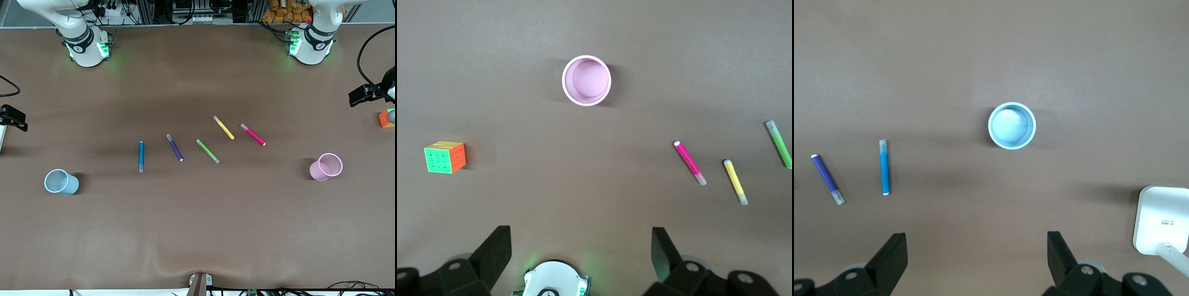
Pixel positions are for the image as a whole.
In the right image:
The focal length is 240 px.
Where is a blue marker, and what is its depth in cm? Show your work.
Pixel: (884, 167)
Endpoints: (882, 139), (886, 195)
Span in pixels = √((886 − 882)² + (195 − 139)²) = 56 px
True span ≈ 13.2 cm
Depth = focal length × true span / span in pixels = 240 × 13.2 / 56 = 56.6 cm
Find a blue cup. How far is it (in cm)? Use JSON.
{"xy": [1012, 126], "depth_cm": 54.2}
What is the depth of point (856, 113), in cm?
55.1
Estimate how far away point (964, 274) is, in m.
0.602
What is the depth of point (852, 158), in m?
0.566
